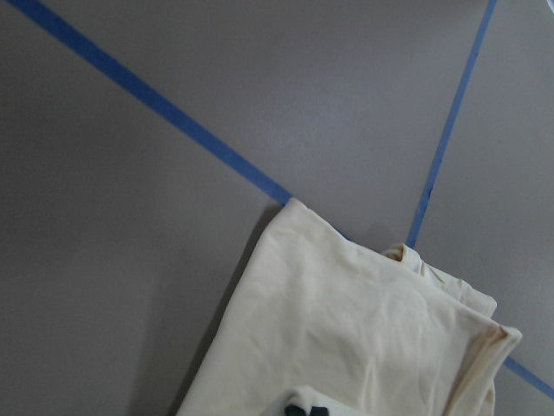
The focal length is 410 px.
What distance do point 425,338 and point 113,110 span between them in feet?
0.877

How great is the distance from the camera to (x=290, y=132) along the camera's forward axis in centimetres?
27.1

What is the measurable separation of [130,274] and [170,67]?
0.116 meters

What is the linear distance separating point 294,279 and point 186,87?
0.428 feet

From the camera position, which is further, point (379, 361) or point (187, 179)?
point (379, 361)

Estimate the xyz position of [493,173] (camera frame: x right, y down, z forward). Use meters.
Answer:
(0.211, -0.034, 0.398)

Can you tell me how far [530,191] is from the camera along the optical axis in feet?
1.421

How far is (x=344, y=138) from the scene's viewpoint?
0.297 meters

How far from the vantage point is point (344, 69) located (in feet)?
0.994

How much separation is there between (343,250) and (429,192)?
11.7cm

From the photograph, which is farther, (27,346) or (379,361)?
(379,361)

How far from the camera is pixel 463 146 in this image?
37.5 cm

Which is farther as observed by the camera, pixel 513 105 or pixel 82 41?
pixel 513 105

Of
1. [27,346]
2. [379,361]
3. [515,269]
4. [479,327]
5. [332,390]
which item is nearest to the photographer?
[27,346]

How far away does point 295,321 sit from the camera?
0.248 metres

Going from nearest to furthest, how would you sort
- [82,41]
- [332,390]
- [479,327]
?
[82,41], [332,390], [479,327]

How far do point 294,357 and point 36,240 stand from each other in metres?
0.155

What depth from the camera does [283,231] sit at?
0.833ft

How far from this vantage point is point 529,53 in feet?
1.492

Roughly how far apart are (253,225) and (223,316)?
56 millimetres

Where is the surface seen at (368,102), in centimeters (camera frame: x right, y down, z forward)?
(7.0, -8.1, 31.3)

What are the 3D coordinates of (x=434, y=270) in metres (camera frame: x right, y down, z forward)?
(0.128, 0.051, 0.332)

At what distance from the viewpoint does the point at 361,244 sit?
294 millimetres
